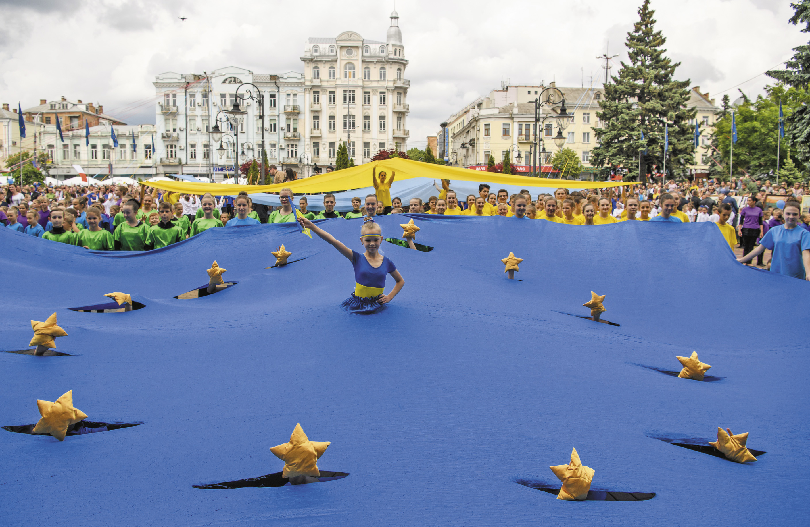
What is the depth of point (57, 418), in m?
2.900
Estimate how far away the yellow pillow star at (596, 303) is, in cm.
531.2
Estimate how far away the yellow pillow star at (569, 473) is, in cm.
248.8
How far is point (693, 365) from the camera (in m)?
4.078
